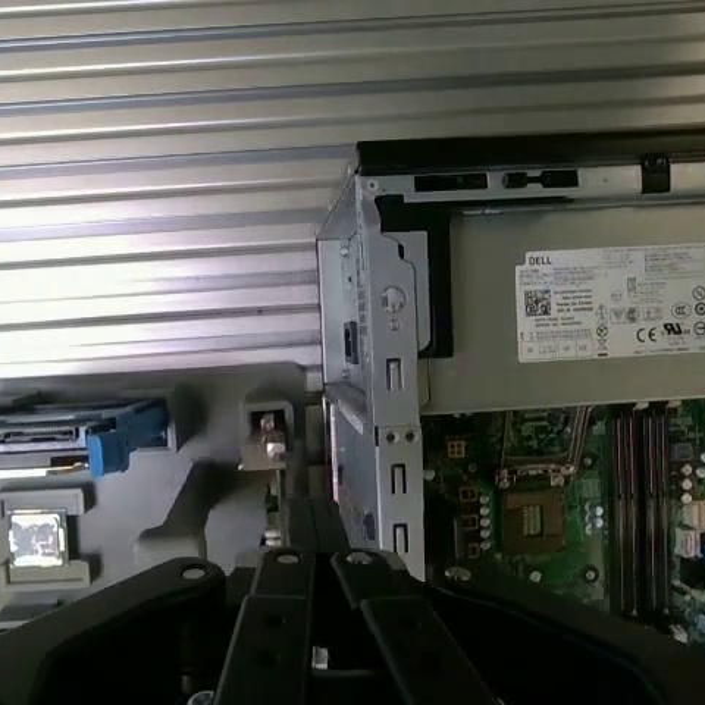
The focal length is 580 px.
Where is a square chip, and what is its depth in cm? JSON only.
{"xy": [35, 529], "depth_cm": 36.4}
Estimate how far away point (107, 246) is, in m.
0.375
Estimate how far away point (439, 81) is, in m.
0.370
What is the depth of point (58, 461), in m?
0.225
